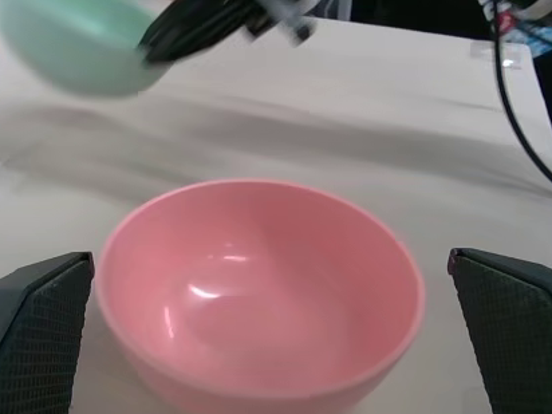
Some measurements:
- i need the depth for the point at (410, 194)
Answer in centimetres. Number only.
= 38.0
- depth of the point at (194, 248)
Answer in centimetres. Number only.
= 28.0
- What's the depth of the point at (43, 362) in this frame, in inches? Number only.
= 2.9
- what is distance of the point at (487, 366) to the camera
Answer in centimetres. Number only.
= 9.2
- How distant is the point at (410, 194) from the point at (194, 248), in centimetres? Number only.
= 17.2
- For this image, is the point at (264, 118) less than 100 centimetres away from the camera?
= Yes.
